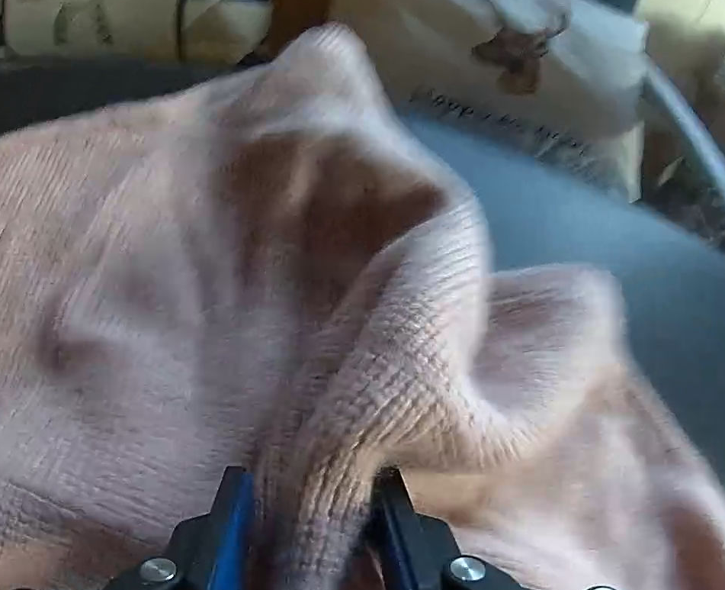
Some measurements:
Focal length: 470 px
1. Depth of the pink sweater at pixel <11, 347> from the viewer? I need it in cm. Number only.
12.6
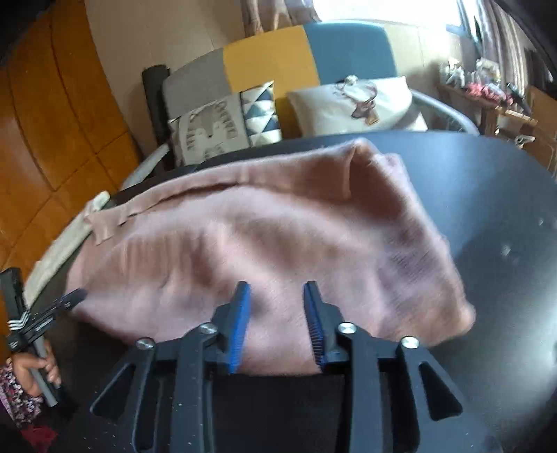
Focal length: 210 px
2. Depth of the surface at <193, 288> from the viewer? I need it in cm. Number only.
18.5
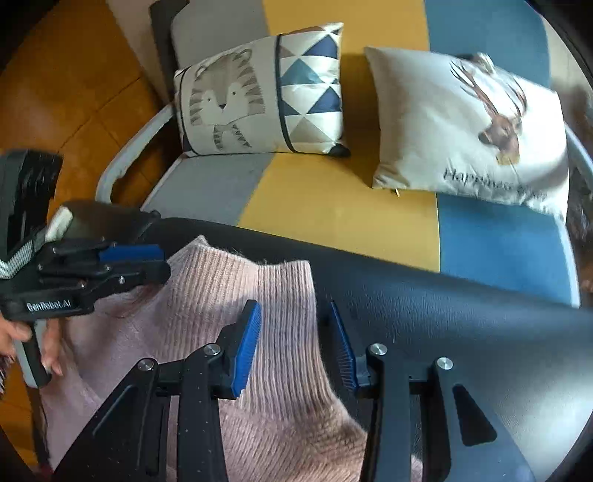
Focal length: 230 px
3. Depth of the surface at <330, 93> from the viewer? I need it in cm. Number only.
39.6
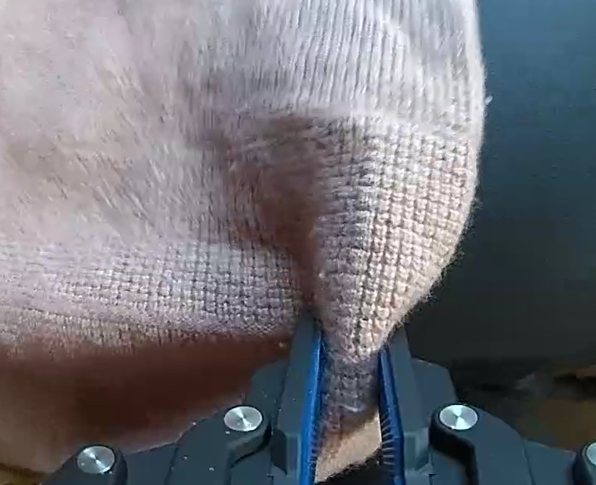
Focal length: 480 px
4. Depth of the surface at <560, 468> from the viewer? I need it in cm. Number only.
6.3
